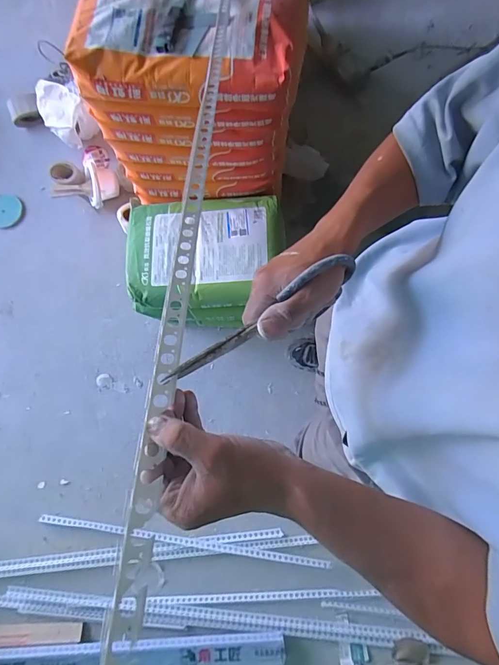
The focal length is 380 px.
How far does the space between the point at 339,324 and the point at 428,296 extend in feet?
0.568

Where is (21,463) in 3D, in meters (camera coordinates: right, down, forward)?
(-0.783, 0.428, 1.374)

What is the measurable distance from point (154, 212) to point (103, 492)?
955mm

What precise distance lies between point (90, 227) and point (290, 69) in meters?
1.032

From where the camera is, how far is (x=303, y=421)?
4.544 feet

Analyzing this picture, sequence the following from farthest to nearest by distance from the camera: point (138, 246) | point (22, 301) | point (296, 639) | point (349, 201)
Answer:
point (22, 301) > point (296, 639) > point (138, 246) > point (349, 201)

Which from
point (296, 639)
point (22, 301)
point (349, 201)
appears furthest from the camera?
point (22, 301)

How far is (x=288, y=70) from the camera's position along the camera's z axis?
0.657 meters

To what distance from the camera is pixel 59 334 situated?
56.15 inches

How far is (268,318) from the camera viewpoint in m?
0.312

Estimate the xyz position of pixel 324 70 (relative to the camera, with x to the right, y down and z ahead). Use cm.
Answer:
(29.1, -102.3, 132.9)

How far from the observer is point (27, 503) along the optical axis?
4.446 ft

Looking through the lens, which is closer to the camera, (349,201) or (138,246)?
(349,201)

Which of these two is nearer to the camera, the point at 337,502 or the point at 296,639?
the point at 337,502

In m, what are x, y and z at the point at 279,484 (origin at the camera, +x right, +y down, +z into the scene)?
(0.022, 0.108, 0.295)

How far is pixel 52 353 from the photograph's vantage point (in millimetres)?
1423

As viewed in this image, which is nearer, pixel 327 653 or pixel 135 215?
pixel 135 215

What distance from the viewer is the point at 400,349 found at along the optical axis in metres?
0.366

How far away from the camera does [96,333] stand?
1.414 metres

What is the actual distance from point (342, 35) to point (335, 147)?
1.457ft

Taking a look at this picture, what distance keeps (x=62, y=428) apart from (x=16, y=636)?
59.2cm

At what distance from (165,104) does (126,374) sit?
3.145ft

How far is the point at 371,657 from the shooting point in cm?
131.5
